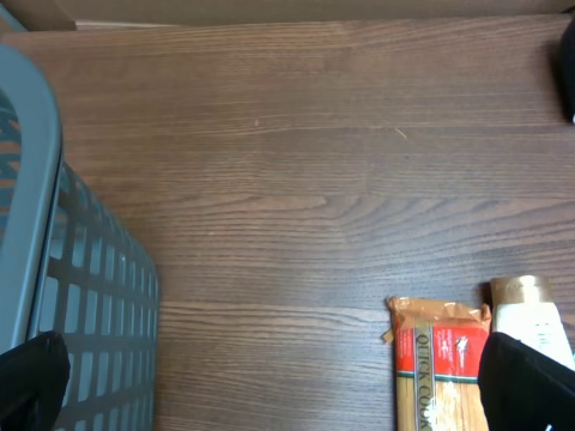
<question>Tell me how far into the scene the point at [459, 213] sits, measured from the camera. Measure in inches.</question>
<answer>I'd estimate 17 in.</answer>
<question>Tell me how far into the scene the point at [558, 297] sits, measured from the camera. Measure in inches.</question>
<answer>I'd estimate 16 in.</answer>
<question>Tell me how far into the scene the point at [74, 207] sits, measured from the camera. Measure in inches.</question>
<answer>I'd estimate 8 in.</answer>
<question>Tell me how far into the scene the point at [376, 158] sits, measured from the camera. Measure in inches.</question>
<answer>I'd estimate 18 in.</answer>
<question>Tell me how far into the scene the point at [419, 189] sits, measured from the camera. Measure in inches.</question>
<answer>I'd estimate 17 in.</answer>
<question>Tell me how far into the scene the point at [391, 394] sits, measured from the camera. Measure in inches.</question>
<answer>I'd estimate 15 in.</answer>
